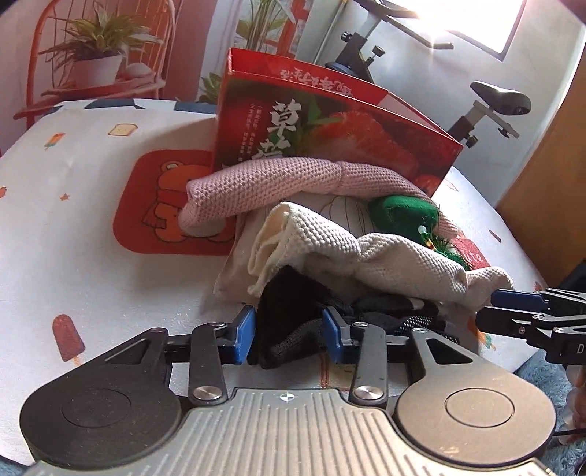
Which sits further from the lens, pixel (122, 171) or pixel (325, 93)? pixel (122, 171)
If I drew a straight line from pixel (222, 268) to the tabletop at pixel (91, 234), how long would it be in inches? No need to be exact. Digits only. 5
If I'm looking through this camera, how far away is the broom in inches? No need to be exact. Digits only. not in the image
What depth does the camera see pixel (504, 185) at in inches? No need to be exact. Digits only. 37
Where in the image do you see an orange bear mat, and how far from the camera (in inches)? (160, 204), 10 inches
